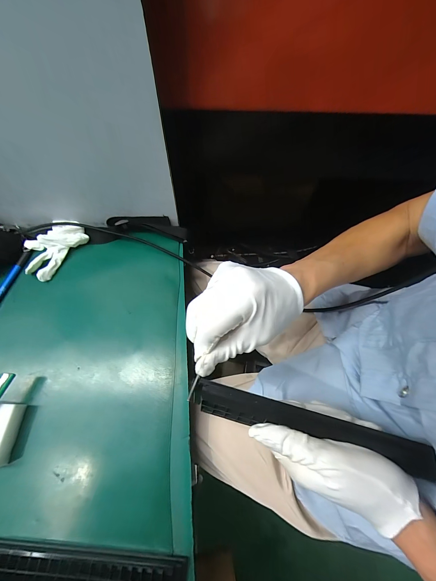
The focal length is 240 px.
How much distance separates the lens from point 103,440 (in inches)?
13.25

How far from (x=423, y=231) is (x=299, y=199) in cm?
68.0

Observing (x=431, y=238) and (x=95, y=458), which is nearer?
(x=431, y=238)

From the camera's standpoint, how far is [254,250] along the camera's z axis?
1.11 meters

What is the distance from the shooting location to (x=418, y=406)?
18.7 cm

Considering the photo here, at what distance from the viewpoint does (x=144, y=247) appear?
1.530 feet

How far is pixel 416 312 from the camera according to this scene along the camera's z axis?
0.21 meters

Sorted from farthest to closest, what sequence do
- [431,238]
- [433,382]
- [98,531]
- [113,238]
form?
[113,238], [98,531], [431,238], [433,382]

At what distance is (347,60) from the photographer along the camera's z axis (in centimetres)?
35.9

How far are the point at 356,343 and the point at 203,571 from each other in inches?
19.79

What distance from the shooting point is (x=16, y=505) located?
30.6 centimetres

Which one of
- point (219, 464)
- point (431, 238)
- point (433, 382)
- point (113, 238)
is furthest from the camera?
point (113, 238)

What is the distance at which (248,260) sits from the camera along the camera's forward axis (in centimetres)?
112.3

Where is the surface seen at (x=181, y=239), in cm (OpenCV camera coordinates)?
(-7.0, -9.7, 46.1)

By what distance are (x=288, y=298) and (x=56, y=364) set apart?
36.8cm

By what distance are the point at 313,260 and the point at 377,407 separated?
16.6 centimetres

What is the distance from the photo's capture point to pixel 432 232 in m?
0.25

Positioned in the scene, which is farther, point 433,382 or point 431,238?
point 431,238

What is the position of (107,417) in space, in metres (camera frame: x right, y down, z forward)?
(-0.160, 0.184, 0.350)

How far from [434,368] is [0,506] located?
0.51m

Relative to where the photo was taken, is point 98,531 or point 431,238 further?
point 98,531

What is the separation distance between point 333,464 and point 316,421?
3.1 centimetres

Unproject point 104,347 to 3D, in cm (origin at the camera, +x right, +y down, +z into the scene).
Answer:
(-18.4, 9.2, 39.0)
